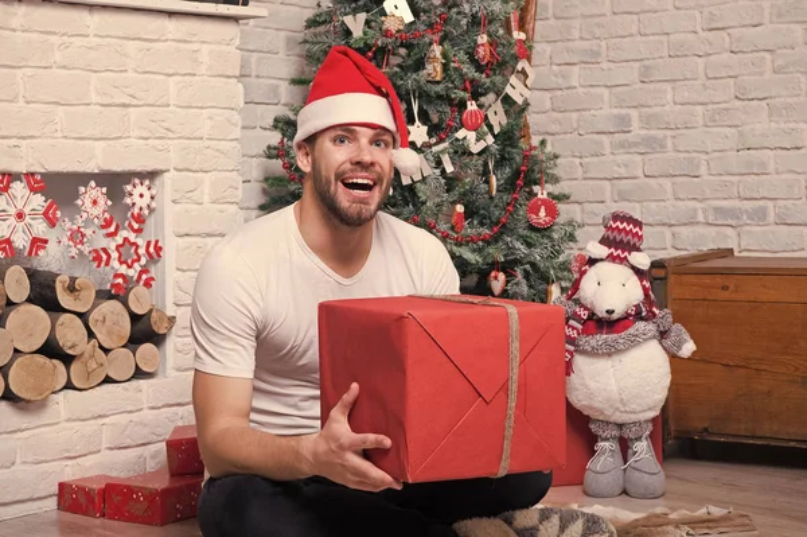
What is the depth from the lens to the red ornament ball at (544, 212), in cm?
386.9
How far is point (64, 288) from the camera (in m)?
3.213
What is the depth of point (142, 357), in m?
3.420
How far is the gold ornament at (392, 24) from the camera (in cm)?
371.1
